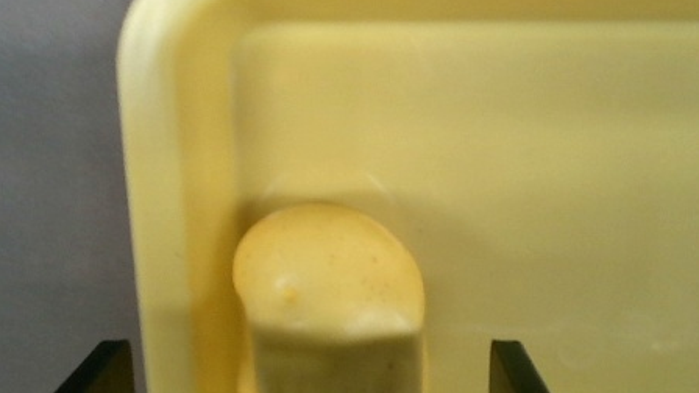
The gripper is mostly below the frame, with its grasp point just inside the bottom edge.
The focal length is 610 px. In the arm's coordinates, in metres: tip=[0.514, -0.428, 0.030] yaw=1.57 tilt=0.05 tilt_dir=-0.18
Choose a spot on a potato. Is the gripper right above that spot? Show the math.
Potato: pixel (323, 286)
Where the gripper would land: (313, 377)
Offset right in the image ≈ 0.003 m
Offset up in the image ≈ 0.028 m
Image right, in the arm's axes = (cos(yaw), sin(yaw)) = (cos(1.57), sin(1.57)) = (0.001, 1.000)
Image up, in the arm's axes = (-sin(yaw), cos(yaw)) = (-1.000, 0.001)
Move = offset right × image right + offset up × image up = 0.003 × (0.001, 1.000) + 0.028 × (-1.000, 0.001) = (-0.028, 0.003) m
Target = tip + move = (0.514, -0.428) + (-0.028, 0.003) = (0.486, -0.425) m
Distance to move = √((-0.028)² + 0.003²) = 0.028 m
Lined up (within 0.02 m)? 0.028 ≥ 0.02, so no
